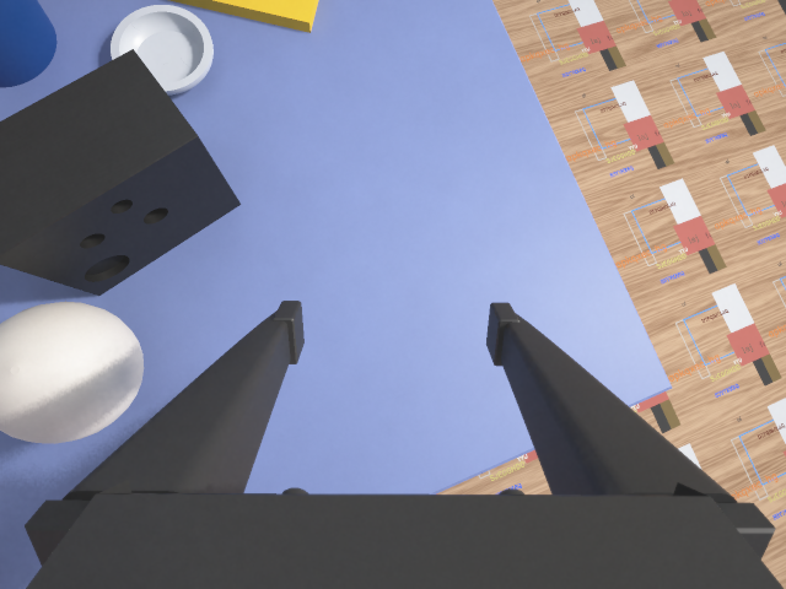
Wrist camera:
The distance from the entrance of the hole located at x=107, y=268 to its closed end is 0.5 centimetres.
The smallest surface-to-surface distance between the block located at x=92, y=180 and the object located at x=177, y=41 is 2.7 centimetres.
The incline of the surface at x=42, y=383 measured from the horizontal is 22°.
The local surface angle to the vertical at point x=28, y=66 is 8°.
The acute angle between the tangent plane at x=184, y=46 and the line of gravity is 90°.
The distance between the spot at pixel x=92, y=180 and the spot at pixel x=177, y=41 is 15.0 centimetres.
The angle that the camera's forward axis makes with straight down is 11°.
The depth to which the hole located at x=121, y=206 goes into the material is 0.5 centimetres.
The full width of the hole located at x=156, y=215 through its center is 1.3 centimetres.
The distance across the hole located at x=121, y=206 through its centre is 1.0 centimetres.
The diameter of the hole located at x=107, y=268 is 2.3 centimetres.
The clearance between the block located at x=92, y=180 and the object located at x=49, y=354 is 0.9 centimetres.
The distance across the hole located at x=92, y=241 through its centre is 1.1 centimetres.
